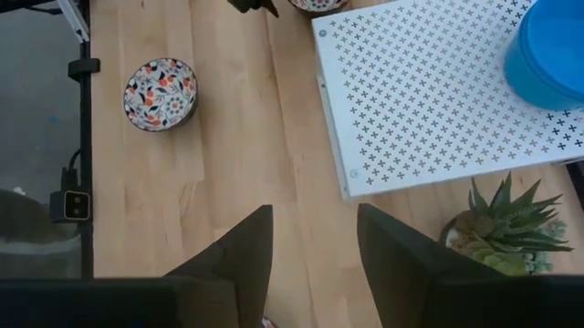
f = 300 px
[INFO] 3D dist the small potted plant at column 506, row 228 to point column 440, row 198: 116 millimeters
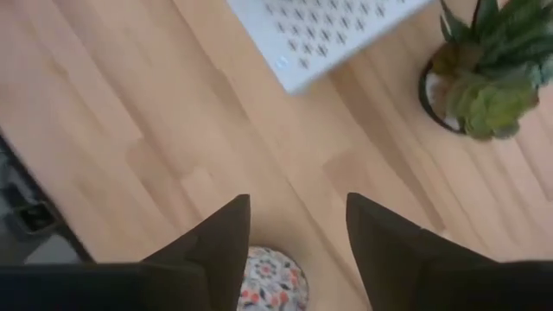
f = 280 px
[INFO] 3D dist the small green potted plant at column 479, row 86 to point column 193, row 236: 282 millimeters
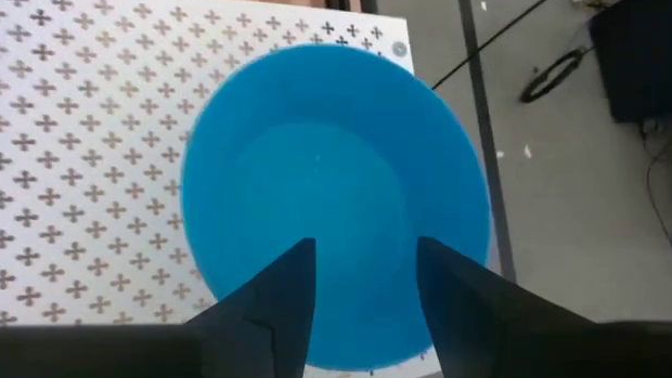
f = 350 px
[INFO] 3D dist point column 565, row 297 to the bright blue bowl at column 334, row 190: 1842 millimeters
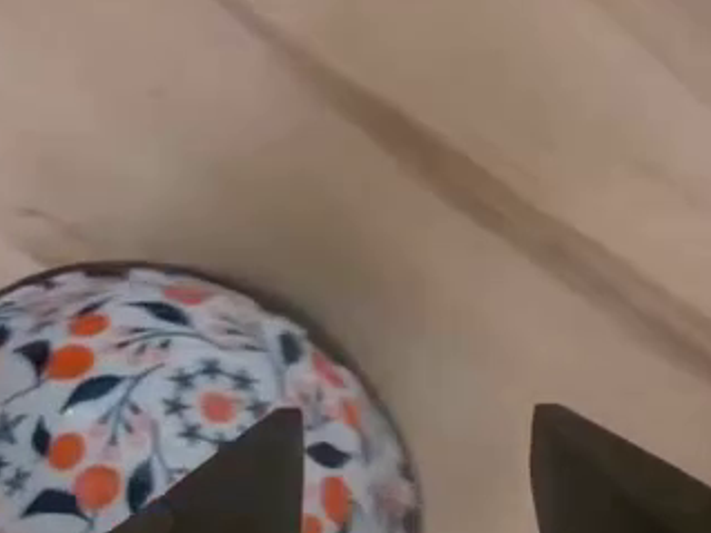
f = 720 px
[INFO] 3D dist point column 636, row 36 to the floral bowl at column 150, row 453: 162 millimeters
